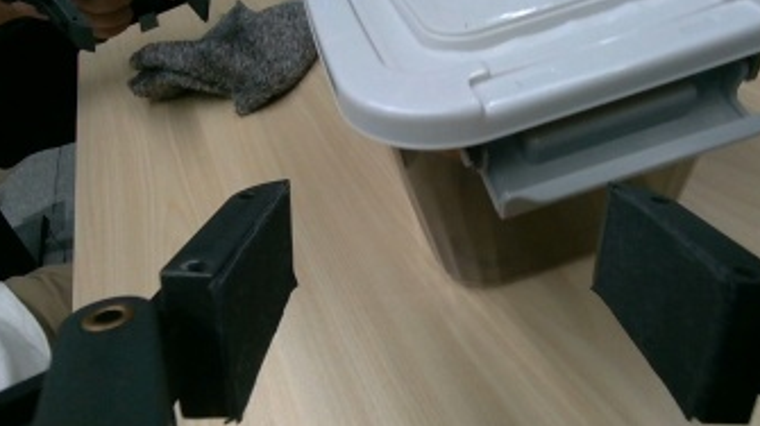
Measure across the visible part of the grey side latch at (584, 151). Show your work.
Real span: about 8.7 cm
Opposite edges: (487, 184), (739, 100)
Span in the image = sqrt((739 - 487)^2 + (184 - 100)^2) = 266 px
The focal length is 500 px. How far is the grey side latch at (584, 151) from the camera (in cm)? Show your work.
Distance = focal length * real span / span in the image = 500 * 8.7 / 266 = 16.4 cm
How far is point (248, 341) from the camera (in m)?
0.076
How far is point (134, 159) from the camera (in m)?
0.394
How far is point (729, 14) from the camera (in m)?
0.148
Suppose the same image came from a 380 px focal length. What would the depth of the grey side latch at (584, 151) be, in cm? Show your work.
Distance = focal length * real span / span in the image = 380 * 8.7 / 266 = 12.4 cm
